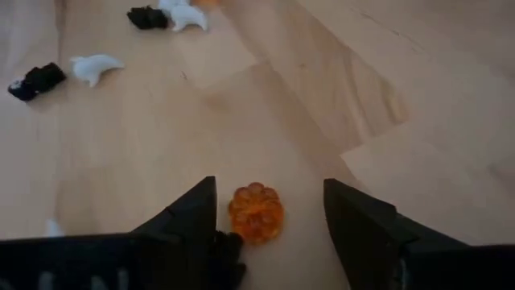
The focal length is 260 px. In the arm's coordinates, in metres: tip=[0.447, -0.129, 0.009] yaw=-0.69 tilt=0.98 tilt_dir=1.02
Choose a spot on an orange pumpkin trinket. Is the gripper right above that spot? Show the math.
Orange pumpkin trinket: pixel (257, 213)
Spot straight below the gripper: (285, 200)
Gap right in the image ≈ -0.011 m
Gap up in the image ≈ -0.008 m
Image right, in the arm's axes = (cos(yaw), sin(yaw)) = (cos(-0.69), sin(-0.69)) = (0.771, -0.637)
Image up, in the arm's axes = (-sin(yaw), cos(yaw)) = (0.637, 0.771)
Move = gap right × image right + gap up × image up = -0.011 × (0.771, -0.637) + (-0.008) × (0.637, 0.771) = (-0.014, 0.001) m
Goal = tip + move = (0.447, -0.129) + (-0.014, 0.001) = (0.433, -0.128) m
Length of the move = √((-0.014)² + 0.001²) = 0.014 m
Lined up (within 0.02 m)? 0.014 < 0.02, so yes
